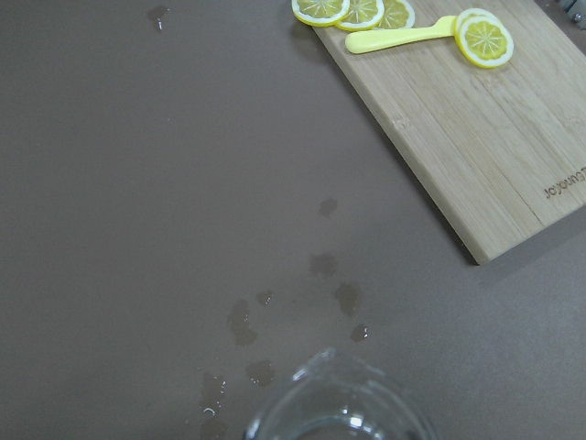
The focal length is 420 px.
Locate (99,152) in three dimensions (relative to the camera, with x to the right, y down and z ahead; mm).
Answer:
(-171, -58, 372)

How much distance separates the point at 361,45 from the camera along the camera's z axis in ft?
1.344

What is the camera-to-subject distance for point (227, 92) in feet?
1.337

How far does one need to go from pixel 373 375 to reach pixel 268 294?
0.101 metres

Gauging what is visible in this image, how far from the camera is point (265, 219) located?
14.28 inches

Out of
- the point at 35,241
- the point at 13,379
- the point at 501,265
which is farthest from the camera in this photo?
the point at 501,265

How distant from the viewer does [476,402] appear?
1.058 ft

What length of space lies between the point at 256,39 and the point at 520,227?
309 millimetres

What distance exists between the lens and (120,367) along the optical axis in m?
0.310

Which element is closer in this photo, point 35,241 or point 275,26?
point 35,241

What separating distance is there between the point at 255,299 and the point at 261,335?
29 millimetres

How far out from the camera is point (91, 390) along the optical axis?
303 millimetres

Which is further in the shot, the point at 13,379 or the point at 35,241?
the point at 35,241

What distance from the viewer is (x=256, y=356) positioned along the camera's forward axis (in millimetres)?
322

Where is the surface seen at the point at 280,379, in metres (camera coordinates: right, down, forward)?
(-0.010, 0.121, 0.317)

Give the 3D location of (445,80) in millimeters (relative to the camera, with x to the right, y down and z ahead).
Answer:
(148, -135, 413)

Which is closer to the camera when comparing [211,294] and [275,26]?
[211,294]

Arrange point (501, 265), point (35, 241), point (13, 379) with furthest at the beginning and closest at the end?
1. point (501, 265)
2. point (35, 241)
3. point (13, 379)

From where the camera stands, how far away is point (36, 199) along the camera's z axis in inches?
13.84

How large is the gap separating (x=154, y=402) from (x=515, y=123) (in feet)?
1.295

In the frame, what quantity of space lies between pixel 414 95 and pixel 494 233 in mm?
148

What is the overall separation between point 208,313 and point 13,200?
189 mm

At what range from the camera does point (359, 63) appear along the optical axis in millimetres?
412
